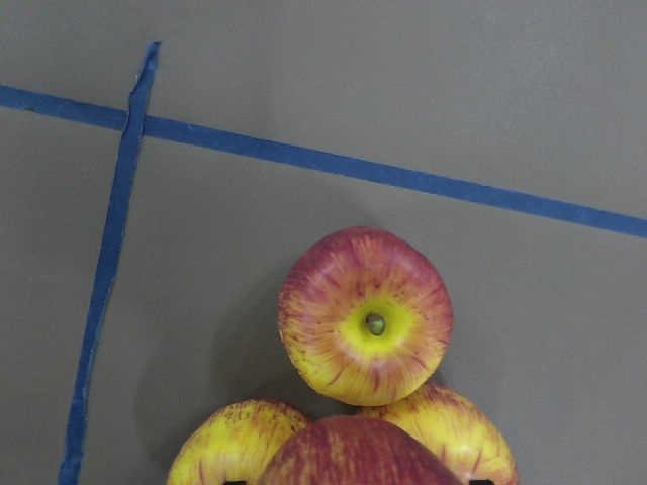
1. Which one is closer up, the spot at pixel [605, 312] or the held apple seen at [349, 458]?
Looks like the held apple seen at [349, 458].
2. does the spot at pixel [539, 349] sit further than 16 inches away from the lens
True or false?
False
3. How far is the held apple seen at [349, 458] located from the spot at pixel [605, 312], in inches?
Estimated: 7 inches.
4. Estimate the distance from the camera to the spot at pixel [489, 362]. Use inches.
Close to 9 inches.
5. What is the depth value of the spot at pixel [176, 202], in inches?
Around 8 inches.
6. Kindly provide the distance between the spot at pixel [69, 389] and the spot at pixel [176, 202]. Use inches.
roughly 4 inches
